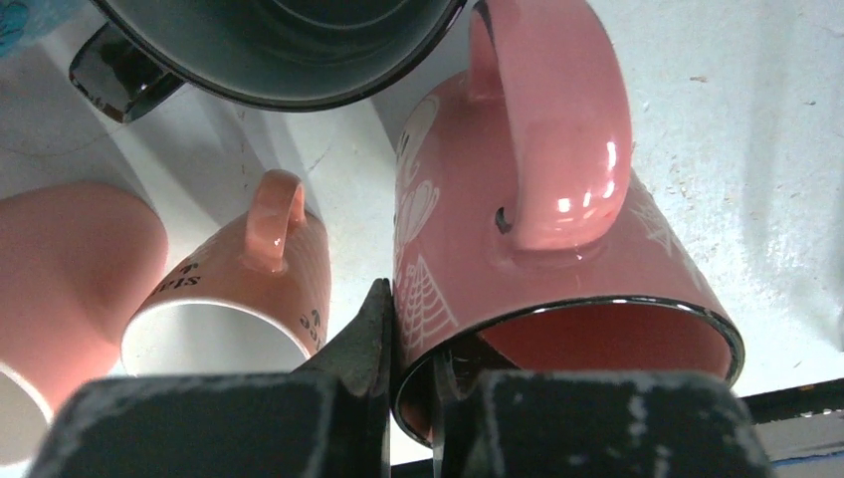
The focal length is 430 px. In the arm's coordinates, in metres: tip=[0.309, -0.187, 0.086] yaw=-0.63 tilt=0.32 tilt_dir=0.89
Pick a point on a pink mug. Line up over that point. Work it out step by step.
Pink mug: at (549, 281)
Where the gripper would land: (418, 196)
Offset right in the image ~ 0.025 m
Offset up in the image ~ 0.044 m (measured in the arm's xy plane; from this camera angle, the point appears below the landing spot)
Image right, in the arm's axes = (cos(yaw), sin(yaw)) = (cos(-0.63), sin(-0.63)) = (0.808, -0.589)
Image up, in the arm's axes = (-sin(yaw), cos(yaw)) = (0.589, 0.808)
Move = offset right * image right + offset up * image up = 0.025 * (0.808, -0.589) + 0.044 * (0.589, 0.808) = (0.046, 0.021) m
Goal = tip + move = (0.309, -0.187) + (0.046, 0.021) = (0.355, -0.166) m
Distance to move = sqrt(0.046**2 + 0.021**2) = 0.051 m
Lined up already (within 0.02 m)? 0.051 >= 0.02, so no
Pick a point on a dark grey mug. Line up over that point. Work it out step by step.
Dark grey mug: at (286, 55)
Where the gripper would land: (418, 196)
Offset right in the image ~ -0.036 m
Offset up in the image ~ 0.075 m
Image right, in the arm's axes = (cos(yaw), sin(yaw)) = (cos(-0.63), sin(-0.63)) = (0.808, -0.589)
Image up, in the arm's axes = (-sin(yaw), cos(yaw)) = (0.589, 0.808)
Move = offset right * image right + offset up * image up = -0.036 * (0.808, -0.589) + 0.075 * (0.589, 0.808) = (0.015, 0.082) m
Goal = tip + move = (0.309, -0.187) + (0.015, 0.082) = (0.324, -0.105) m
Distance to move = sqrt(0.015**2 + 0.082**2) = 0.083 m
Lined up already (within 0.02 m)? 0.083 >= 0.02, so no
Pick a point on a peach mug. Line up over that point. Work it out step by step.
Peach mug: at (253, 273)
Where the gripper would land: (418, 196)
Offset right in the image ~ -0.058 m
Offset up in the image ~ 0.006 m (measured in the arm's xy plane; from this camera angle, the point appears below the landing spot)
Image right, in the arm's axes = (cos(yaw), sin(yaw)) = (cos(-0.63), sin(-0.63)) = (0.808, -0.589)
Image up, in the arm's axes = (-sin(yaw), cos(yaw)) = (0.589, 0.808)
Move = offset right * image right + offset up * image up = -0.058 * (0.808, -0.589) + 0.006 * (0.589, 0.808) = (-0.043, 0.039) m
Goal = tip + move = (0.309, -0.187) + (-0.043, 0.039) = (0.266, -0.148) m
Distance to move = sqrt((-0.043)**2 + 0.039**2) = 0.058 m
Lined up already (within 0.02 m)? 0.058 >= 0.02, so no
